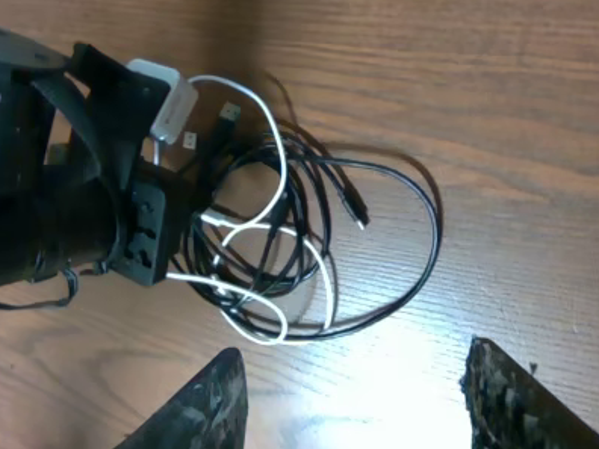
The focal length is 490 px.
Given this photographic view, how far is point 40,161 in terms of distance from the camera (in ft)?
0.783

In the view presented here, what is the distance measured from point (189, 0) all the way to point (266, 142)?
13.1 centimetres

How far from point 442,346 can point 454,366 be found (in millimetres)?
16

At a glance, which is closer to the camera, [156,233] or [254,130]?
[156,233]

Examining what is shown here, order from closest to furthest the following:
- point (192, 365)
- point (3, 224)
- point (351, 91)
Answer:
point (3, 224), point (351, 91), point (192, 365)

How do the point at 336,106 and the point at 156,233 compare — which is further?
the point at 336,106

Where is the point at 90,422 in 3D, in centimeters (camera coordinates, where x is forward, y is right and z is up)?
(50.8, -20.6, -19.6)

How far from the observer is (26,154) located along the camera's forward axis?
0.749ft

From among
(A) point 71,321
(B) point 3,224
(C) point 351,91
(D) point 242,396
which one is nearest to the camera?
(D) point 242,396

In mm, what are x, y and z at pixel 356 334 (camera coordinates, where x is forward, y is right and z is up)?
(372, 44, -84)

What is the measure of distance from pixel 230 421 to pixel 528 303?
0.283 meters

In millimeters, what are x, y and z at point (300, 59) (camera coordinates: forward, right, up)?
(362, 1, 122)

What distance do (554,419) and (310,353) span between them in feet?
1.110

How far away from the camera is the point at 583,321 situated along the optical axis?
0.991 ft

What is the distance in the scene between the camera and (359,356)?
373mm

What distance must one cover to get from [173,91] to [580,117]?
9.89 inches

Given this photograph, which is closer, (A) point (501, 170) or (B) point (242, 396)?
(B) point (242, 396)

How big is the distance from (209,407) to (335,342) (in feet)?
1.032

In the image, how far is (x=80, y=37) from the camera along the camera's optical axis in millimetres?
447

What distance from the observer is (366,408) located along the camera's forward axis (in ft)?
1.234

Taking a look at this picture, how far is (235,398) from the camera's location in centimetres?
9.0

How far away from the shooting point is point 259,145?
1.257 feet

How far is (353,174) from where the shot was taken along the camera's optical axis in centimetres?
35.6
